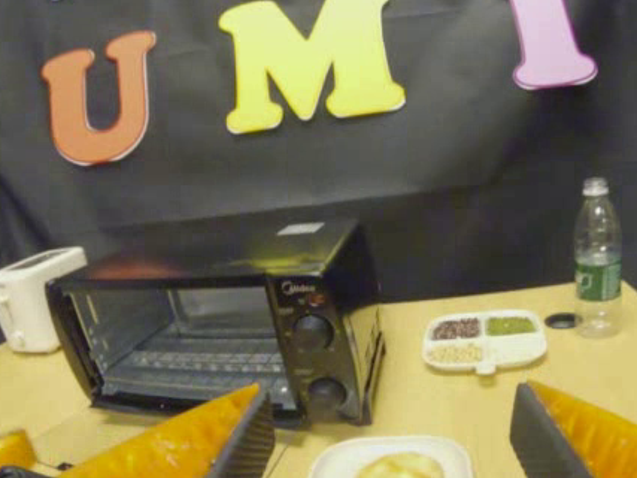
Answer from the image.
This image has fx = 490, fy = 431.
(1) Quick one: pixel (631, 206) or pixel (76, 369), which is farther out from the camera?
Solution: pixel (631, 206)
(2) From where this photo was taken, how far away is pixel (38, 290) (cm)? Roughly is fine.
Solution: 72 cm
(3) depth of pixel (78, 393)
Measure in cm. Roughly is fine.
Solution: 57 cm
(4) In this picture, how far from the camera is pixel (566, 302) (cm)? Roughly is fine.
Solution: 63 cm
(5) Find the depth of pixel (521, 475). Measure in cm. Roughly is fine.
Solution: 33 cm
